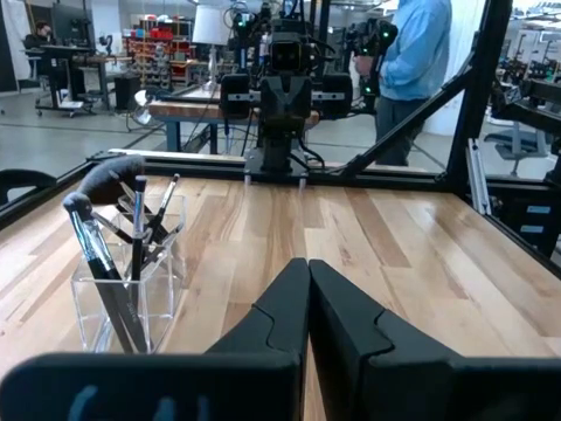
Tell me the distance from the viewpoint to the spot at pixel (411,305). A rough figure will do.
Roughly 16 in
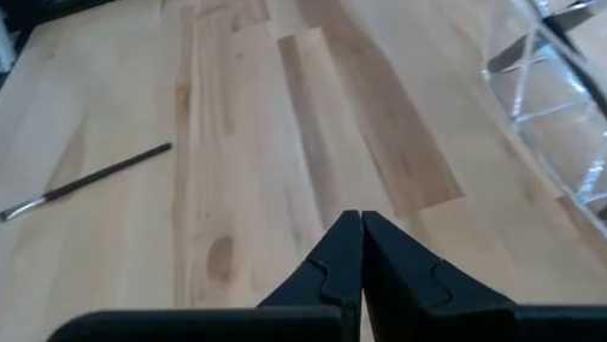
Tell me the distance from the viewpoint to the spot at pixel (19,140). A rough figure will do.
Roughly 15 in
